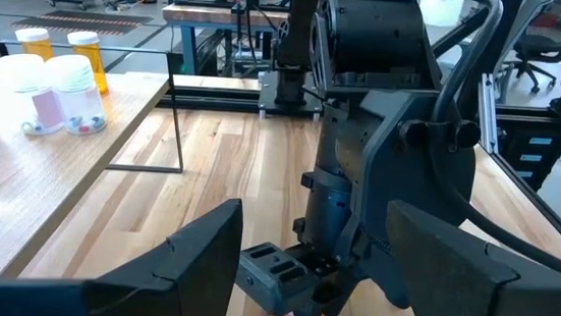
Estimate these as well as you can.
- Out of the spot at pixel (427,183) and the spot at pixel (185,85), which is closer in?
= spot at pixel (427,183)
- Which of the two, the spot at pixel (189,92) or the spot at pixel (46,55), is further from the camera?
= spot at pixel (189,92)
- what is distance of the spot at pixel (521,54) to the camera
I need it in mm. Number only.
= 3288
